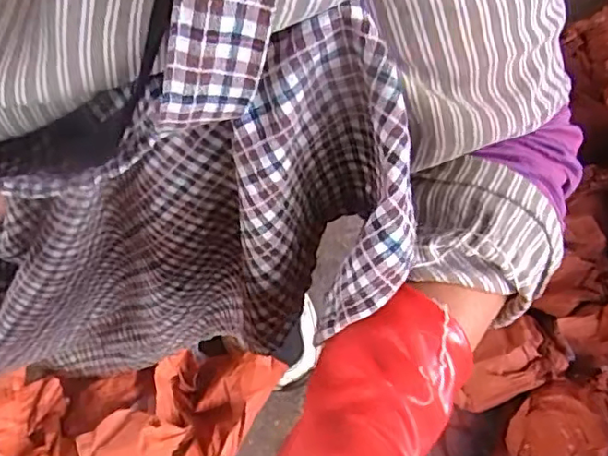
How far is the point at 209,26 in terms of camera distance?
6.69 inches

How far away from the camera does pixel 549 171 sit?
29.5cm

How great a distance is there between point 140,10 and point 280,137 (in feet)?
0.23

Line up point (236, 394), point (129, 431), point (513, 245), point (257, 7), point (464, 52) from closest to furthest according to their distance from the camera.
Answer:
1. point (257, 7)
2. point (464, 52)
3. point (513, 245)
4. point (129, 431)
5. point (236, 394)

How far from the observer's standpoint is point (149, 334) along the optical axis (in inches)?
16.41

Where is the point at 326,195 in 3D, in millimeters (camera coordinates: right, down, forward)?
(11, -17, 299)

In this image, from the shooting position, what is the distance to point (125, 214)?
1.085 ft

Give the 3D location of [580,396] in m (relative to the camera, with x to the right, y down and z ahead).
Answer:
(0.249, 0.151, 0.527)

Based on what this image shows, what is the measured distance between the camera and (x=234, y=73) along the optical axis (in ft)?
0.60

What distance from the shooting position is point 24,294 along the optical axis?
340 mm

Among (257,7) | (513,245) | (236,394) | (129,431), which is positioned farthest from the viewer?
(236,394)

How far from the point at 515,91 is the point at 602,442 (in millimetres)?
389

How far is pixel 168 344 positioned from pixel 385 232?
25.5cm

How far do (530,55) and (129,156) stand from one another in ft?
0.56

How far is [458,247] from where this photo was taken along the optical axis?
0.843 ft

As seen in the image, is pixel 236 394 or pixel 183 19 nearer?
pixel 183 19

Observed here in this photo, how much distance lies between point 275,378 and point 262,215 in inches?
13.38

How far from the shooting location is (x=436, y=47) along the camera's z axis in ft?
0.74

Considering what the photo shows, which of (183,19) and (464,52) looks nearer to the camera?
(183,19)

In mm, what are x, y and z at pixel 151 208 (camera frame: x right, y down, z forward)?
(-76, -10, 293)

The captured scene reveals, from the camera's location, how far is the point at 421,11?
8.46 inches

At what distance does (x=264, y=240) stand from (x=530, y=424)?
0.42 meters

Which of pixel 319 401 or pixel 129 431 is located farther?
pixel 129 431
